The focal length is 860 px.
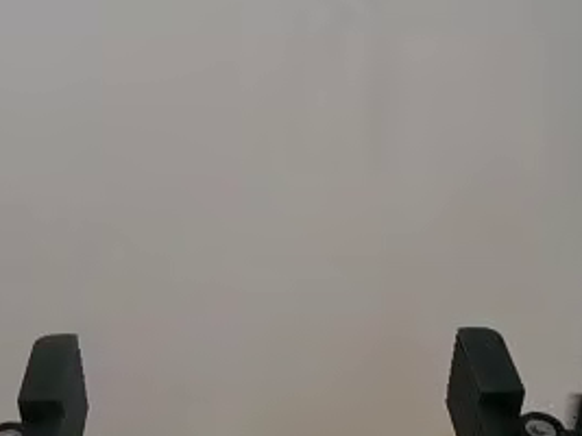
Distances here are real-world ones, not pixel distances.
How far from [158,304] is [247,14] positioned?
15.8 cm

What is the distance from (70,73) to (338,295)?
230 mm

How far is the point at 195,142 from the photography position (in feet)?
1.453

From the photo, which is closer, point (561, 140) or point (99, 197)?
point (99, 197)

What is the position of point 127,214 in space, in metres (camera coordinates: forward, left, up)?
(0.425, 0.082, 0.001)

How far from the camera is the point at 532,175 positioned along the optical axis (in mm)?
649

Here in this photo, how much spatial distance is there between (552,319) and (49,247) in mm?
456

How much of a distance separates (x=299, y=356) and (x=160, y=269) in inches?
5.06

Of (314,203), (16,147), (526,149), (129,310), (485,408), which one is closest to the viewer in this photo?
(485,408)

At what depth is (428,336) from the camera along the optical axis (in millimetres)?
609

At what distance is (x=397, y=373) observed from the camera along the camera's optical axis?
23.66 inches

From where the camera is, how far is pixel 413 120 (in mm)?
548

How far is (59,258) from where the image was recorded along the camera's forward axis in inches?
15.98

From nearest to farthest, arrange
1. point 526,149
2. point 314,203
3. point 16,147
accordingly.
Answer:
point 16,147, point 314,203, point 526,149

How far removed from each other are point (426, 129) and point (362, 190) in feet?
0.208

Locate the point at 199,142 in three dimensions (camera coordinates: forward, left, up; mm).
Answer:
(444, 47, 38)

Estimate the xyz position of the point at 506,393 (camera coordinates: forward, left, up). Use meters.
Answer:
(0.166, -0.041, -0.034)

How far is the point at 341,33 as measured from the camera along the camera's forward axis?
1.624 feet

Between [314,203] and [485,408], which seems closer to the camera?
[485,408]

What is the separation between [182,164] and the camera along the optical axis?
44.0 cm

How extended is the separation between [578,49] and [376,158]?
0.228 meters

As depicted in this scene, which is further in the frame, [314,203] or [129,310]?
[314,203]

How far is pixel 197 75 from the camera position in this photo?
0.436m
